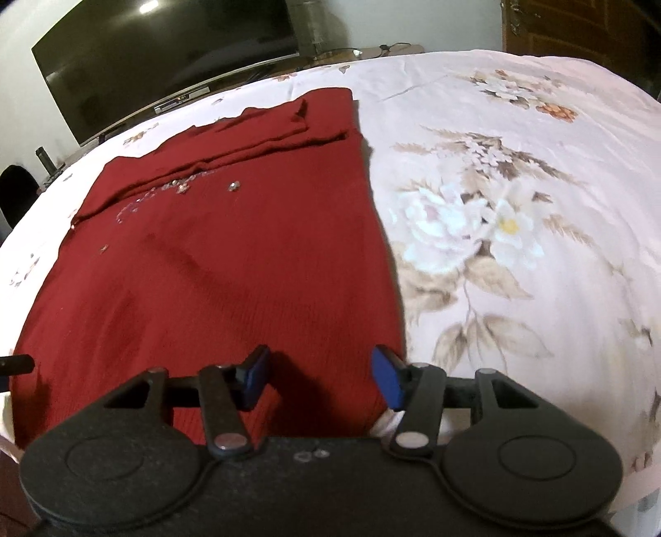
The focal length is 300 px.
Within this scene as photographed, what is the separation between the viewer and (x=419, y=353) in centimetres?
16.0

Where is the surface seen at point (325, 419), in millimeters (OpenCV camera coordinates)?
(1, 66, 134)

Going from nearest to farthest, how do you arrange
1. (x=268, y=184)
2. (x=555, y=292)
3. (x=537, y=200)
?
1. (x=555, y=292)
2. (x=537, y=200)
3. (x=268, y=184)

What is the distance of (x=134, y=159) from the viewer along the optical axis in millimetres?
433

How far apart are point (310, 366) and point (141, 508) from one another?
135 millimetres

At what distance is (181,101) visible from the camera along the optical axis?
1.064 metres

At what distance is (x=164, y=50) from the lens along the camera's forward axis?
0.852m

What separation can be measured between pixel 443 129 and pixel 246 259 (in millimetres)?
280

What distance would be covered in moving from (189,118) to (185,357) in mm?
615

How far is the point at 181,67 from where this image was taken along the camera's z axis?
93.1cm

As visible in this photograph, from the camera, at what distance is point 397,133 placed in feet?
1.084

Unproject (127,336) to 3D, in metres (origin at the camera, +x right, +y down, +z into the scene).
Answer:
(-0.151, 0.044, 0.199)

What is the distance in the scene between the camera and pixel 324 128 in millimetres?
339

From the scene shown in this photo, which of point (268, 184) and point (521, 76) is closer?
point (268, 184)

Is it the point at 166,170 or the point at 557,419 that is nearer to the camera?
the point at 557,419

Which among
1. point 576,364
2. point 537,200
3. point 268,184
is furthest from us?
point 268,184

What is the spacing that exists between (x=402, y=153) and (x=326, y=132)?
0.095 m

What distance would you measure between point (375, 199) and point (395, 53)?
109.8 cm

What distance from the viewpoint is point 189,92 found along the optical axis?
1.038m

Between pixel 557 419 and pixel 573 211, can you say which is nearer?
pixel 557 419

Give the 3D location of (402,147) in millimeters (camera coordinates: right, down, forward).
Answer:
(87, -144, 307)

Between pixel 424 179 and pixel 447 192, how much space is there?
0.028 metres

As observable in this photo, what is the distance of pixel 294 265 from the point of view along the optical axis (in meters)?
0.216
